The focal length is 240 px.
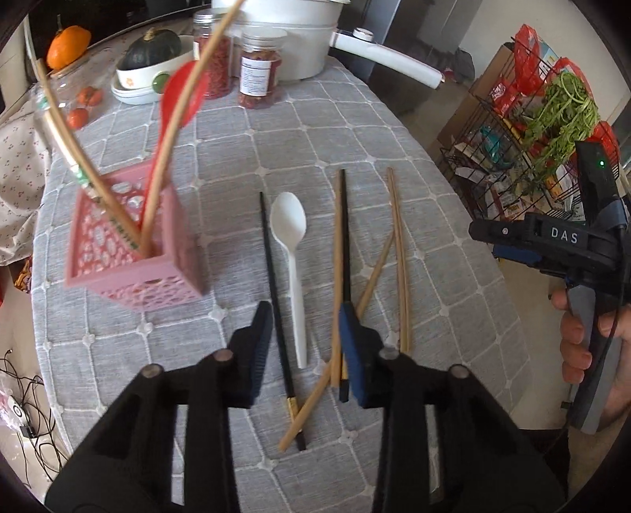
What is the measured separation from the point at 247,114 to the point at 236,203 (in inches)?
6.18

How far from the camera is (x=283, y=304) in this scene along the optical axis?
0.667 ft

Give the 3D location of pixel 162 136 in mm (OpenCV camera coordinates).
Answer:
(-84, -66, 115)

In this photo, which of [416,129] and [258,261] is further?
[416,129]

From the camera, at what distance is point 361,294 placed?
0.718 feet

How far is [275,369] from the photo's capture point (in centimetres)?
17.9

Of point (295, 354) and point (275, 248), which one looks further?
point (275, 248)

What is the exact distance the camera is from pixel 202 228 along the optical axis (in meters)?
0.219

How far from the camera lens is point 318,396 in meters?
0.165

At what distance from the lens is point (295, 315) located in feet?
0.637

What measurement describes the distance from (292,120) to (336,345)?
0.287 m

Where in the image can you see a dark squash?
(152, 49)

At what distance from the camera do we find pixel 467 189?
0.472 m

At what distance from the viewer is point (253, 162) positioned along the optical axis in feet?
0.866

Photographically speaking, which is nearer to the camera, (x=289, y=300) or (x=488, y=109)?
(x=289, y=300)

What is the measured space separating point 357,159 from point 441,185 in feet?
0.438

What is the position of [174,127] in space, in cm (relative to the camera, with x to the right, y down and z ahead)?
(-6.7, -6.2, 10.0)

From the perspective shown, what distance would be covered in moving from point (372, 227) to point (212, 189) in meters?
0.177
